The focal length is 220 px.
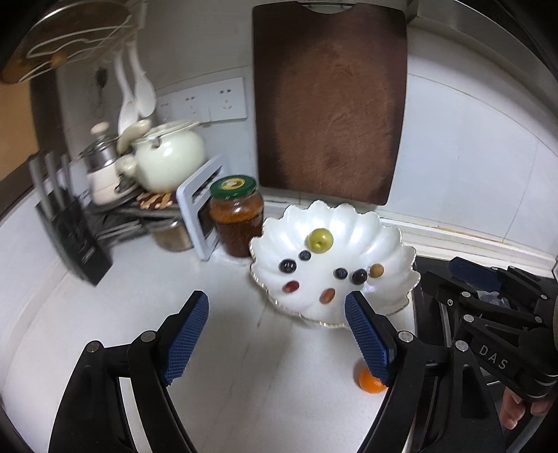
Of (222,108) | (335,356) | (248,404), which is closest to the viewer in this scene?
(248,404)

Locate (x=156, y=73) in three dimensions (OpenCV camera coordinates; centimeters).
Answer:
(-29.2, -40.0, 34.5)

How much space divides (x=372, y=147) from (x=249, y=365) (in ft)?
1.31

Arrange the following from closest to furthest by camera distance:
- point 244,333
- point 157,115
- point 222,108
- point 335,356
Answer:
point 335,356 → point 244,333 → point 222,108 → point 157,115

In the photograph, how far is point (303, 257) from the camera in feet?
1.30

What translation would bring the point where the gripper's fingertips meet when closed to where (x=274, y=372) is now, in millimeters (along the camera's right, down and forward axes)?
(-1, 149, 119)

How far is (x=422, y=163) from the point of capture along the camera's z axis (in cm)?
33.1

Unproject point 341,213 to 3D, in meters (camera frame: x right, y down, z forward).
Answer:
(0.139, -0.049, 0.436)

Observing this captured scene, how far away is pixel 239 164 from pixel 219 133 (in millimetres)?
87

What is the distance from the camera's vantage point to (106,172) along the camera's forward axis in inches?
13.76

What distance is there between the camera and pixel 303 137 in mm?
356

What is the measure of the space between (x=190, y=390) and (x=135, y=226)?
379 millimetres

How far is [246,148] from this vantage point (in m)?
0.43

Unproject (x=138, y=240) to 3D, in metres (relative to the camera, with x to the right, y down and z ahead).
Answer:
(-0.368, 0.010, 0.490)

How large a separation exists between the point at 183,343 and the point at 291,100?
0.38 meters

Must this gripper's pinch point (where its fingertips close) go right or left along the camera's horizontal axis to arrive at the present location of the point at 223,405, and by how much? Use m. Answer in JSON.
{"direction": "left", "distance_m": 0.069}

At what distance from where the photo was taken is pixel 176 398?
8.29 inches

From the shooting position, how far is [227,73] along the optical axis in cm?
32.7

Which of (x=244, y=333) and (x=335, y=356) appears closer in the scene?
(x=335, y=356)

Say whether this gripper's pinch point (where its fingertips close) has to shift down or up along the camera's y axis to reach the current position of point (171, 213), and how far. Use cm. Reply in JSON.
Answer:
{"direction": "up", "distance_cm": 7.7}

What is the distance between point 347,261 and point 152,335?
1.222 ft

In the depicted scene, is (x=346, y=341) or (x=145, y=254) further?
(x=145, y=254)

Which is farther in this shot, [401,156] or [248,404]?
[401,156]

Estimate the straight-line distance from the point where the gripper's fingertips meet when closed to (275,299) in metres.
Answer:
0.15

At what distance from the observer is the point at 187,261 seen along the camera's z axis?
0.42 meters

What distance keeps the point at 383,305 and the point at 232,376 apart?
0.805 feet

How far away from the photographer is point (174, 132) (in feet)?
1.05
